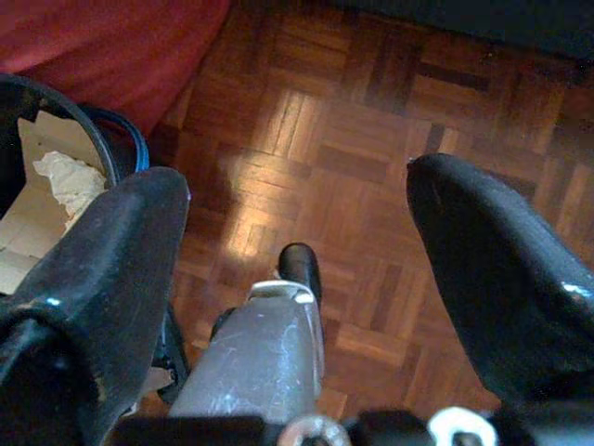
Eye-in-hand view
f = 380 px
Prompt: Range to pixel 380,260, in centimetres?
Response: 64.7 centimetres

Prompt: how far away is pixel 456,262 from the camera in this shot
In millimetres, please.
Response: 77 millimetres

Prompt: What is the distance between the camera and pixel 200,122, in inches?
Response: 25.9 inches

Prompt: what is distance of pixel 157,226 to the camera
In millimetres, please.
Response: 74 millimetres

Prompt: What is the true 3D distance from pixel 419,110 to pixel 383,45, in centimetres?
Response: 12.4 centimetres

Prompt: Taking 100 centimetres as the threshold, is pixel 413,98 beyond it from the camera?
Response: no

